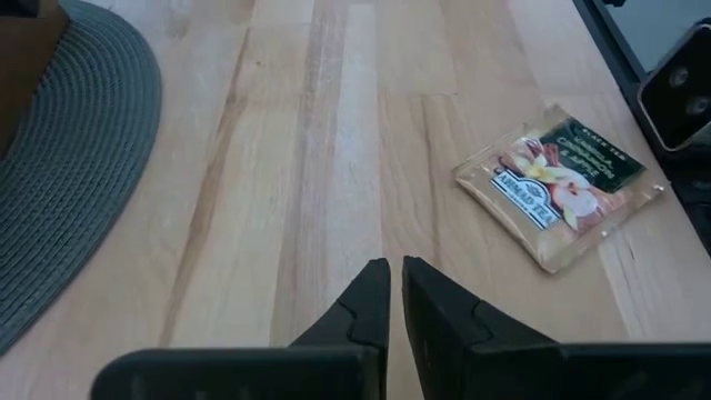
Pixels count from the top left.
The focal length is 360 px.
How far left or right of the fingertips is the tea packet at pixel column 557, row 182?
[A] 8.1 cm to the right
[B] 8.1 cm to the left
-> A
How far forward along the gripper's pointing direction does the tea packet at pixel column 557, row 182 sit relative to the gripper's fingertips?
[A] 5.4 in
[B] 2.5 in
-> B
